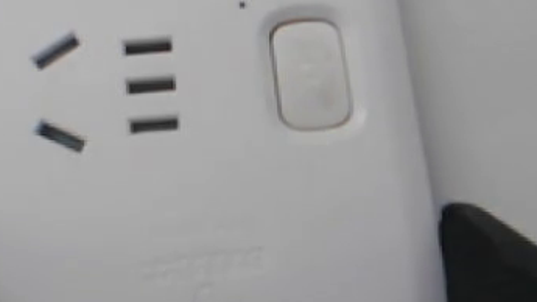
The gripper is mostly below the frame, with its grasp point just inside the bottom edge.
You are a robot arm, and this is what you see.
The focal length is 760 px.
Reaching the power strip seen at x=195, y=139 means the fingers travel 0.2 cm to the left, 2.6 cm up and 0.1 cm back.
